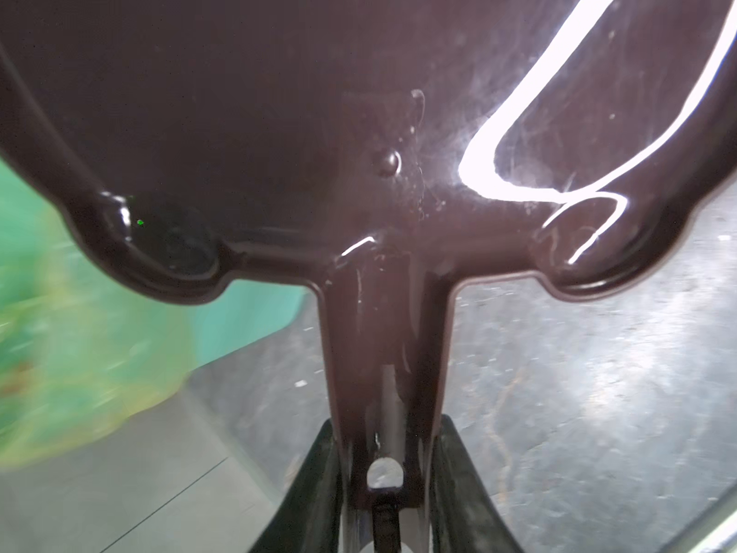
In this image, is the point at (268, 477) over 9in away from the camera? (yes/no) Yes.
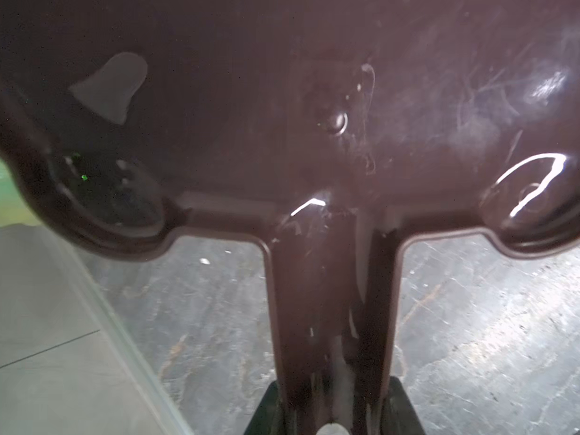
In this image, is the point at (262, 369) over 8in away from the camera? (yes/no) Yes.
